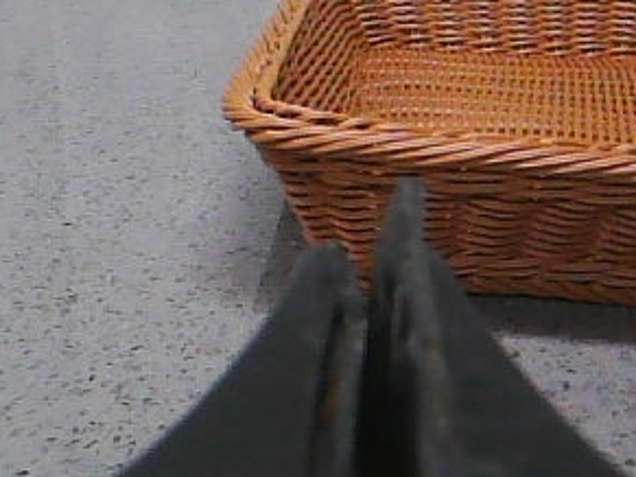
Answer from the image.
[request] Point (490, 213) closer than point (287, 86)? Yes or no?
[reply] Yes.
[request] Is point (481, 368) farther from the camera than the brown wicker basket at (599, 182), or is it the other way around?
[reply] The brown wicker basket at (599, 182).
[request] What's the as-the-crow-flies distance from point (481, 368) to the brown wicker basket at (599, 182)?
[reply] 23.0 cm.
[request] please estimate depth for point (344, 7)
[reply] 59.2 cm.
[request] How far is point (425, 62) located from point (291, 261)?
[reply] 23.8 cm.
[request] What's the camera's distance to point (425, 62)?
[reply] 59.1 cm.
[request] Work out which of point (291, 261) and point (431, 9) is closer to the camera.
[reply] Point (291, 261).
